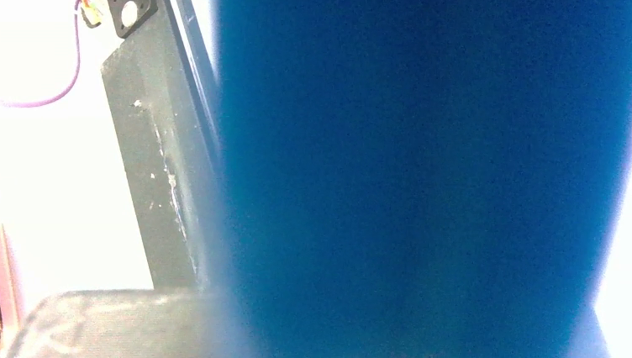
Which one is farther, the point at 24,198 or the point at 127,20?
the point at 24,198

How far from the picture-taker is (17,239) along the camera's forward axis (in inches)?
23.06

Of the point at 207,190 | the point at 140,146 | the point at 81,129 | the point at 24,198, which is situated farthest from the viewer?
the point at 24,198

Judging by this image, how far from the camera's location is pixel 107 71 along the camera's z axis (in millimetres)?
462

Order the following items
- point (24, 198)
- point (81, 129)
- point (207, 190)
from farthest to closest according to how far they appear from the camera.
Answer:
point (24, 198), point (81, 129), point (207, 190)

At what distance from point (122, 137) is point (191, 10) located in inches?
6.85

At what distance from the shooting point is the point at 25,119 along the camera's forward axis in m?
0.575

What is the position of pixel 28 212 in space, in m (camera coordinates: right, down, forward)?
(-0.440, 0.051, 0.567)

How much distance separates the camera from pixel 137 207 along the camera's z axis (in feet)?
1.404

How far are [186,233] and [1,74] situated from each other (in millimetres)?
510

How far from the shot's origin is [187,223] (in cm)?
38.4

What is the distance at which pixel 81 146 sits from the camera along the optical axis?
491 mm

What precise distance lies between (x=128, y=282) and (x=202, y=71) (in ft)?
0.866

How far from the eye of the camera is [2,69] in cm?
61.6

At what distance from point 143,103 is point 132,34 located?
89 mm

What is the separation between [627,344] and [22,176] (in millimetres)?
747

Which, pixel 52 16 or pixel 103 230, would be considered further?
pixel 52 16

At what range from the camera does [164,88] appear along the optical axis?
1.330ft

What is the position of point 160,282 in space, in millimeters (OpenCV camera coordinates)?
(-171, 114, 406)

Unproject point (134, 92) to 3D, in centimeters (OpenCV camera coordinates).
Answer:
(-21.4, -10.2, 43.4)

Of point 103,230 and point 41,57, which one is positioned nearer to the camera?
point 103,230

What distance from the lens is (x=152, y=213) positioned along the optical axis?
1.357 ft

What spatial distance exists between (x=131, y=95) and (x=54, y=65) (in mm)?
195
